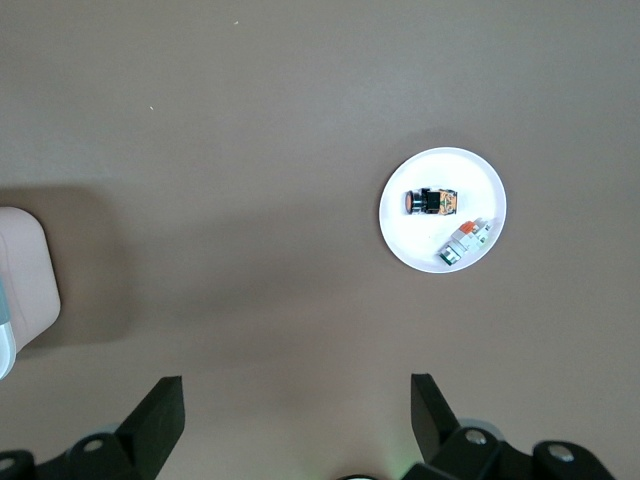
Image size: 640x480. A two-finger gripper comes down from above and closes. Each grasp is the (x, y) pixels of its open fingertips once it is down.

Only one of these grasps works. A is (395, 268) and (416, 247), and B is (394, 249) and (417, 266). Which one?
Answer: A

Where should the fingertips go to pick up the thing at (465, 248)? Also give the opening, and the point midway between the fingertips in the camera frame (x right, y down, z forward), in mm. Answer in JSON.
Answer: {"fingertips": [[407, 270], [417, 252]], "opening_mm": 32, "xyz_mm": [138, 31, 593]}

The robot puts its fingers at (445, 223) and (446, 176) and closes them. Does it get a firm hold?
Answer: Yes

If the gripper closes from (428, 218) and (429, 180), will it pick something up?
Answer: Yes

